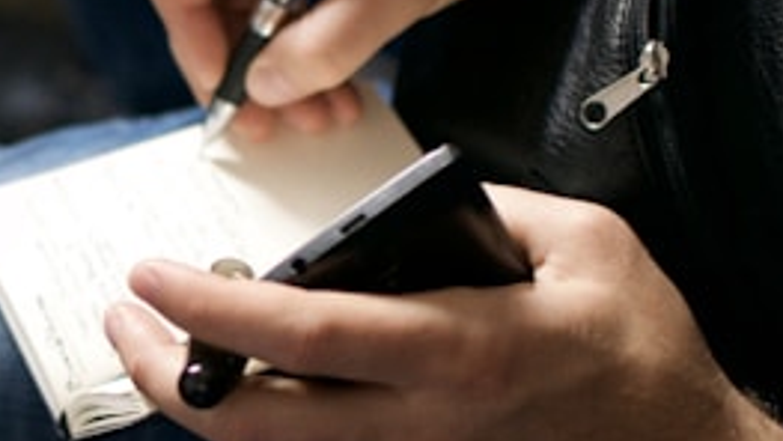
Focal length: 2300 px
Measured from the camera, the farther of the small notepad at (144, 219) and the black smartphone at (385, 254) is the small notepad.
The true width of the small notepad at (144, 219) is 9 cm.
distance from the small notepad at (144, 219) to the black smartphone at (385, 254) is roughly 14 cm
